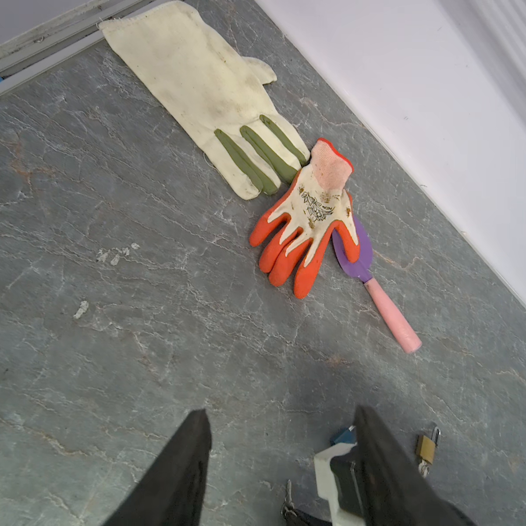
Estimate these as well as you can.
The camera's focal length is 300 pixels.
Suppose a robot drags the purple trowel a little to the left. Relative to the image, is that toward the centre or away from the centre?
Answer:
Toward the centre.
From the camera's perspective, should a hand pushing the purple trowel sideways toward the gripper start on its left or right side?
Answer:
Right.
